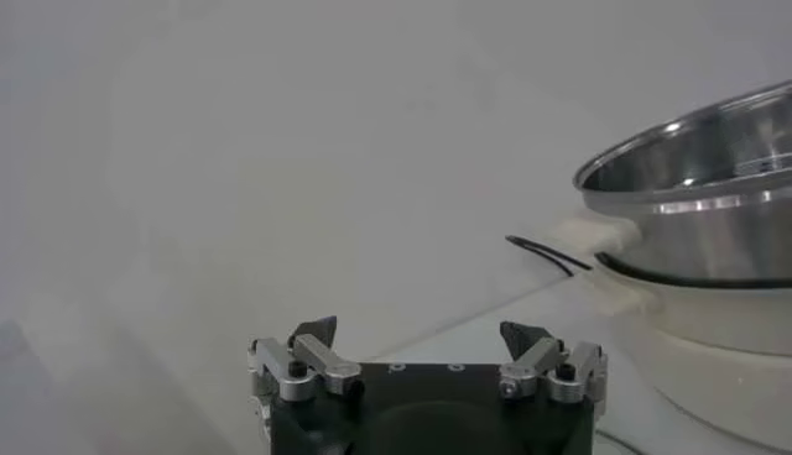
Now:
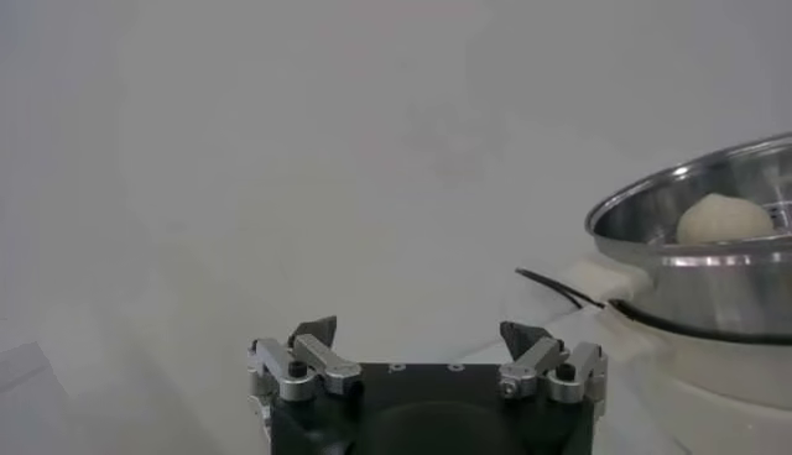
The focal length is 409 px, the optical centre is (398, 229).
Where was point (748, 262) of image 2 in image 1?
[738, 204]
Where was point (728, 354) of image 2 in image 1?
[718, 302]
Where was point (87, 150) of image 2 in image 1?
[58, 122]
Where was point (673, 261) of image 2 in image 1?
[663, 209]
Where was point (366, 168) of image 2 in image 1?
[351, 137]
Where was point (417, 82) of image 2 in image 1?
[401, 45]
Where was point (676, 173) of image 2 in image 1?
[667, 130]
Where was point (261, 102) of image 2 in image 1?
[239, 68]
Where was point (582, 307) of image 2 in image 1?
[573, 274]
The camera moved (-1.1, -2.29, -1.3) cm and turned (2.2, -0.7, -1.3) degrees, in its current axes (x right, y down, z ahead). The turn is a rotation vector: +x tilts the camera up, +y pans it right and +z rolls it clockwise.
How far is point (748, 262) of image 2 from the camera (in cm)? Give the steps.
Match in image 1: (738, 204)
Lens distortion: small
With the camera's turn undone = (738, 204) rotated by (-2.2, 0.7, 1.3) degrees = (746, 227)
Shift in y = 227 - 262 = -35 px
Pixels from centre = 227 - 229 = -2 px
Depth = (focal length × move down - pixels from centre × move ahead) / shift = (409 × (-2.29) - (-2) × (-1.3)) / (-35) = (-936.61 - 2.6) / (-35) = -939.21 / (-35) = 26.8 cm
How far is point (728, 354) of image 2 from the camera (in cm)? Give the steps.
Match in image 1: (718, 302)
Lens distortion: small
With the camera's turn undone = (718, 302) rotated by (-2.2, 0.7, 1.3) degrees = (727, 327)
Shift in y = 327 - 354 = -27 px
Pixels from centre = 327 - 229 = 98 px
Depth = (focal length × move down - pixels from centre × move ahead) / shift = (409 × (-2.29) - 98 × (-1.3)) / (-27) = (-936.61 - (-127.4)) / (-27) = -809.21 / (-27) = 30.0 cm
